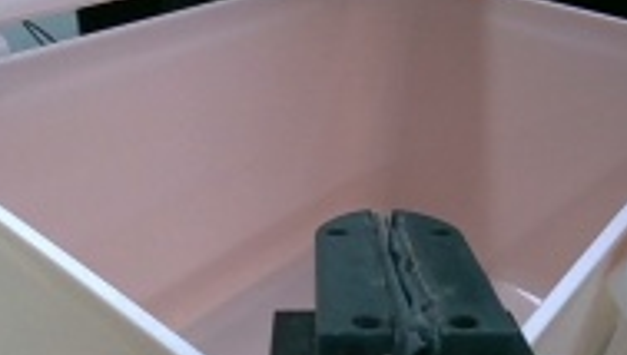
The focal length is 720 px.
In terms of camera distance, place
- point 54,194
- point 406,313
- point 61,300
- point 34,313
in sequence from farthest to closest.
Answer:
1. point 54,194
2. point 34,313
3. point 61,300
4. point 406,313

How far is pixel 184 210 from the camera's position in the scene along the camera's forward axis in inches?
10.62

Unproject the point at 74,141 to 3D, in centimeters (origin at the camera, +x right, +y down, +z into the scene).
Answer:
(-7.3, -1.1, 22.1)

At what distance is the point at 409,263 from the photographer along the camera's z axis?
0.096m

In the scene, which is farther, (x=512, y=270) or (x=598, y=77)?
(x=512, y=270)

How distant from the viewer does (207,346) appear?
0.282m

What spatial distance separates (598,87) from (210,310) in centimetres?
17.5

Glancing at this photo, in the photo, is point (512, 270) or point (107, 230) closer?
point (107, 230)

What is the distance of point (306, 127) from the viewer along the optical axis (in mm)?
313

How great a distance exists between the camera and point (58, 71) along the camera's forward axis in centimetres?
21.1

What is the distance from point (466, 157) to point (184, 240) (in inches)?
5.12

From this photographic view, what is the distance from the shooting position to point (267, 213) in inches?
12.20

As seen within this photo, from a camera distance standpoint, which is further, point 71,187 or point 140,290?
point 140,290

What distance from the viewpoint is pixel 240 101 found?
0.275 meters

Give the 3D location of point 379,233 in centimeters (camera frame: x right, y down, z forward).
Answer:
(1.0, 0.9, 11.1)

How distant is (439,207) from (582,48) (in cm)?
10.3

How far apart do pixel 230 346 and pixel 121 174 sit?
86mm

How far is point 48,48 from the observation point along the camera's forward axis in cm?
20.7

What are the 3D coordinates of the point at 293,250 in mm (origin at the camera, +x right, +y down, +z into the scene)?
(-9, 34, 330)

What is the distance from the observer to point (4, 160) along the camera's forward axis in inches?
8.05

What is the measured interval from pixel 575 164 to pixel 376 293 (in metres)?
0.222

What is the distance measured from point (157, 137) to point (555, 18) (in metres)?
0.154

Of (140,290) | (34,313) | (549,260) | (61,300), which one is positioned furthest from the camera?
(549,260)
